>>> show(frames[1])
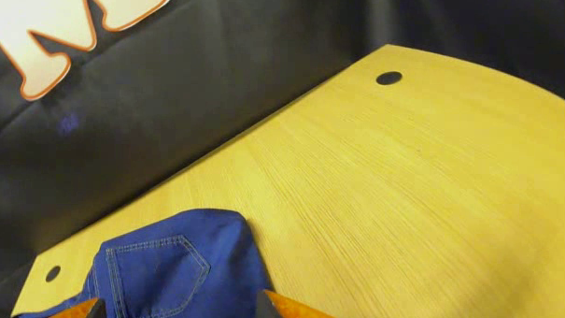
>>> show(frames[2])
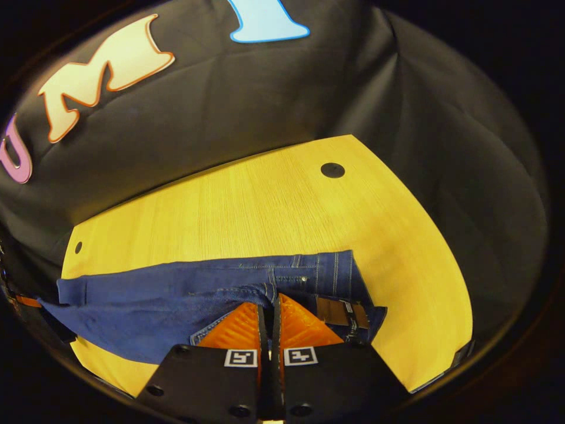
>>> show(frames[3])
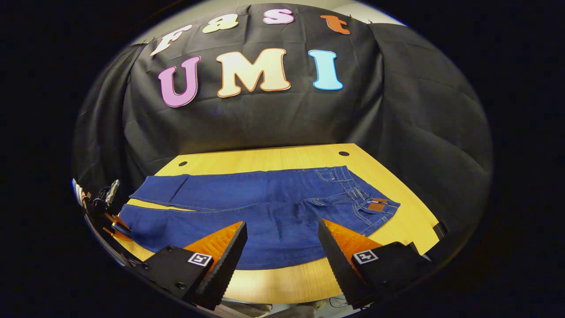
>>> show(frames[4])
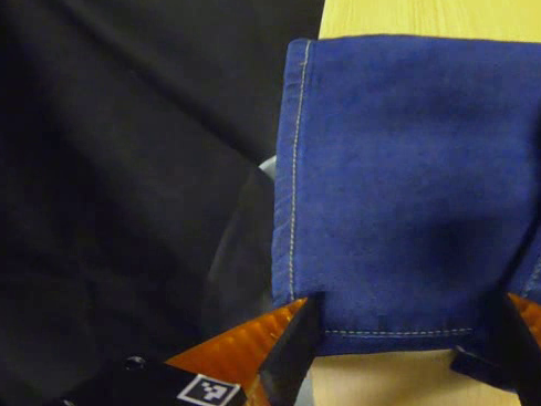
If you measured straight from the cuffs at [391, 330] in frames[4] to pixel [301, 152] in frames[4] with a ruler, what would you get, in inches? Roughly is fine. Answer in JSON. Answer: {"answer_in": 4}
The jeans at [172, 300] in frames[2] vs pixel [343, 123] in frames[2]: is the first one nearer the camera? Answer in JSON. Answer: {"answer": true}
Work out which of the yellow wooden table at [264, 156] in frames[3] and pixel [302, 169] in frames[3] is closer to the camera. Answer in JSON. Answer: {"answer": "pixel [302, 169] in frames[3]"}
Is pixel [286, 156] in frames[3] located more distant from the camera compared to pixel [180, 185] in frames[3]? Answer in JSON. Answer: {"answer": true}
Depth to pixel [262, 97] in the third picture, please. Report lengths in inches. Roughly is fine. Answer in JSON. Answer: {"answer_in": 28}
